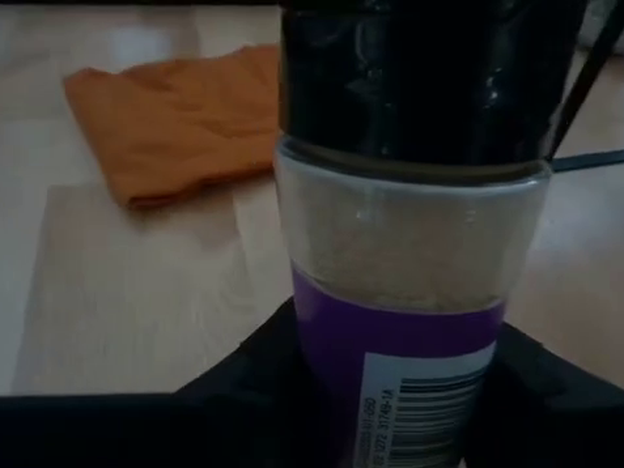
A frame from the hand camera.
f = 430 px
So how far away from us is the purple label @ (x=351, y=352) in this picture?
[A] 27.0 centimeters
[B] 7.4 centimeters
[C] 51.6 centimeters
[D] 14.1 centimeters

[B] 7.4 centimeters

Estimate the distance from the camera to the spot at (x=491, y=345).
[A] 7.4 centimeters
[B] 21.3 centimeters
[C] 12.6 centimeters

[A] 7.4 centimeters

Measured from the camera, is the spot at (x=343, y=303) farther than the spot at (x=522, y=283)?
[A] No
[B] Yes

[A] No

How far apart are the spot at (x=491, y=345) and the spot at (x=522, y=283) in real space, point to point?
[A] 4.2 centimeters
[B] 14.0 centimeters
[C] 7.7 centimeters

[B] 14.0 centimeters

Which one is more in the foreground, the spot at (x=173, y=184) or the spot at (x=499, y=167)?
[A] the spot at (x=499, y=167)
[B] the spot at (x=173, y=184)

[A] the spot at (x=499, y=167)

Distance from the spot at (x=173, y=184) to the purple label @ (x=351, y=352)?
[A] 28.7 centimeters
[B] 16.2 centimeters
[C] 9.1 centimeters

[B] 16.2 centimeters

